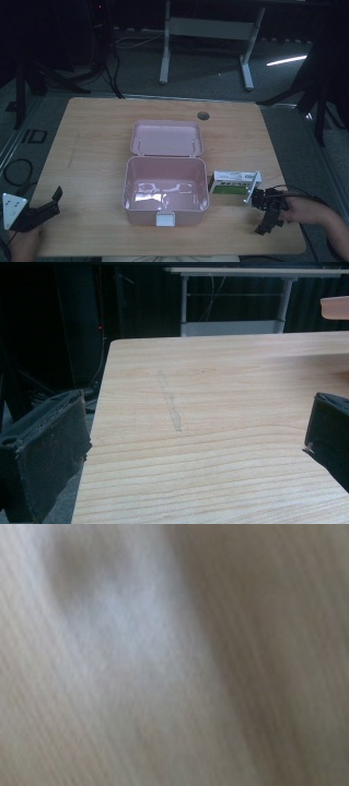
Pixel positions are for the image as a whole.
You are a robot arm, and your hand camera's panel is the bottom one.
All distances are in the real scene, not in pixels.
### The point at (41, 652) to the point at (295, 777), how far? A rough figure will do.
About 68 mm.

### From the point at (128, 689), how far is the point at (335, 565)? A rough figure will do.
About 55 mm.

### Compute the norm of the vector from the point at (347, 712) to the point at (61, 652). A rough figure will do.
About 67 mm.

